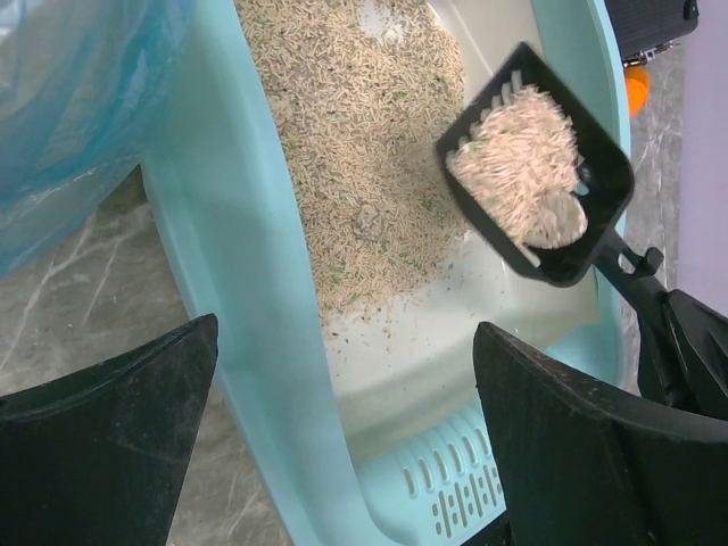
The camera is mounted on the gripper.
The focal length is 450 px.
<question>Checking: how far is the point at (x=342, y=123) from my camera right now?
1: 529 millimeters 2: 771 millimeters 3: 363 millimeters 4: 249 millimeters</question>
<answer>3</answer>
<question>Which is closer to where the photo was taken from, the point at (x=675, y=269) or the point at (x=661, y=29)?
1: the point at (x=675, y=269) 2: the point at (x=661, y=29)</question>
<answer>2</answer>
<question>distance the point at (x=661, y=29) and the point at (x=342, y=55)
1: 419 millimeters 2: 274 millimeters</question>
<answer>1</answer>
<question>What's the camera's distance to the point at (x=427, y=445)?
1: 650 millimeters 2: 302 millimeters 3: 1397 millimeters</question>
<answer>2</answer>
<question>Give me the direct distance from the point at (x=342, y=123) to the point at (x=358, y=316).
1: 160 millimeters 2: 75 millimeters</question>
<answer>1</answer>
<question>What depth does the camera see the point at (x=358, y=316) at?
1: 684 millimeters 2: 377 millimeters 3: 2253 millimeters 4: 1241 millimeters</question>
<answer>2</answer>
